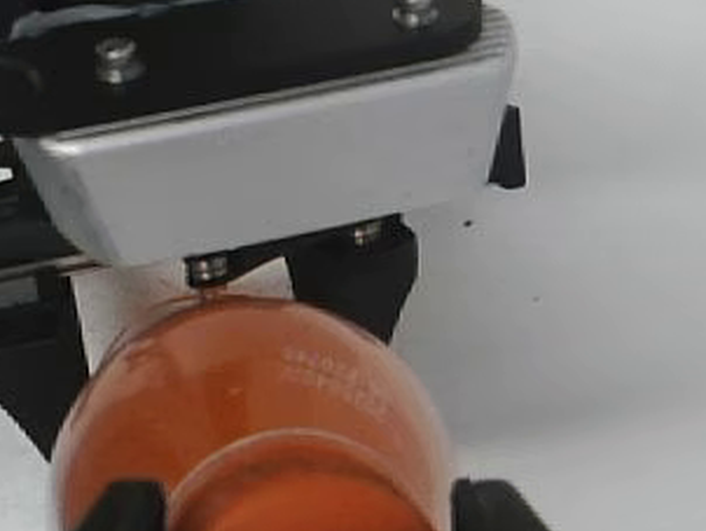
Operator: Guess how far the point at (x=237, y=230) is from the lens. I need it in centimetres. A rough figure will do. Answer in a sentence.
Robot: The distance from the camera to the point at (x=237, y=230) is 16 cm.
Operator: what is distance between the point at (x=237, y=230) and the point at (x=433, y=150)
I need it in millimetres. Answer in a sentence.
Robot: Taking depth into account, the point at (x=237, y=230) and the point at (x=433, y=150) are 31 mm apart.
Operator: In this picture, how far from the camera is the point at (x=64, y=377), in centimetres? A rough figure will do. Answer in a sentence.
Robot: The distance from the camera to the point at (x=64, y=377) is 23 cm.
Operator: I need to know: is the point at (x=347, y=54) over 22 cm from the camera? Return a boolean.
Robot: False
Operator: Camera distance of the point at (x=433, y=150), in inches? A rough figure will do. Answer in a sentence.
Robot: The point at (x=433, y=150) has a depth from the camera of 7 in.
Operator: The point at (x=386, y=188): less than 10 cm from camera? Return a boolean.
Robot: False
